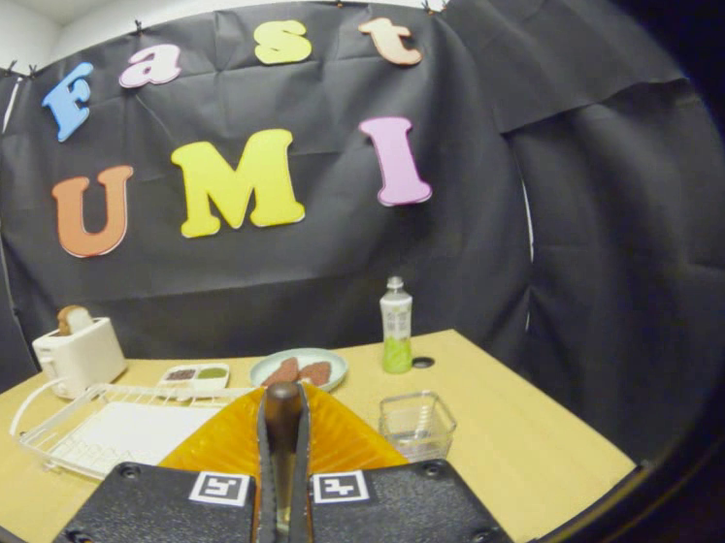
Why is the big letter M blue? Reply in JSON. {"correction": "The big letter M is yellow, not blue."}
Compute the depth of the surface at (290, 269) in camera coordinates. Approx. 82.1 cm.
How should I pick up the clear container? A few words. Grip gently by its rim or sides
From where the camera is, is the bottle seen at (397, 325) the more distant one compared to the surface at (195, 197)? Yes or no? No.
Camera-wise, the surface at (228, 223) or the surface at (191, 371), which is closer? The surface at (191, 371).
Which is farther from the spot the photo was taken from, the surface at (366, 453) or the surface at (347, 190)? The surface at (347, 190).
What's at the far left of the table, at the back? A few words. A white toaster with bread
